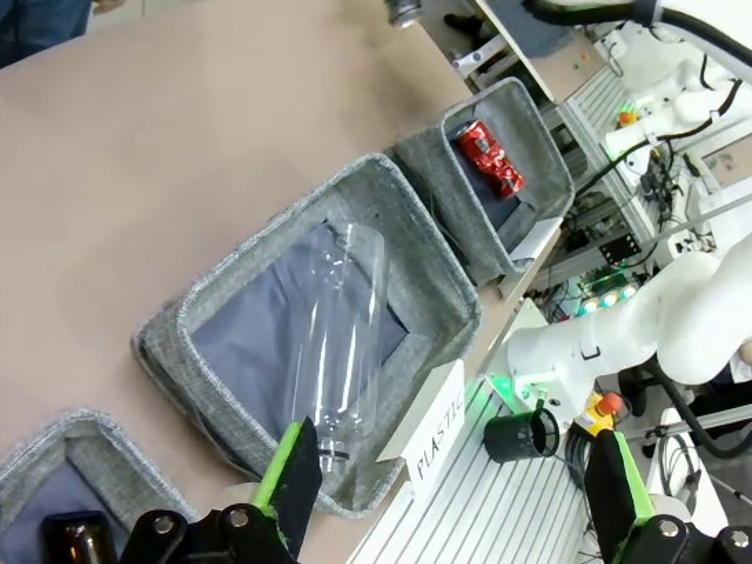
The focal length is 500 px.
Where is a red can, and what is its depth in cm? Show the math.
Pixel: (474, 139)
Edges: (464, 125), (514, 193)
Size in the image = sqrt((514 - 464)^2 + (193 - 125)^2) = 84 px
True size ≈ 13.2 cm
Distance = focal length * true size / size in the image = 500 * 13.2 / 84 = 78.6 cm
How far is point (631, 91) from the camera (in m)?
2.41
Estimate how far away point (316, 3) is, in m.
0.64
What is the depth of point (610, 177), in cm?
170.8
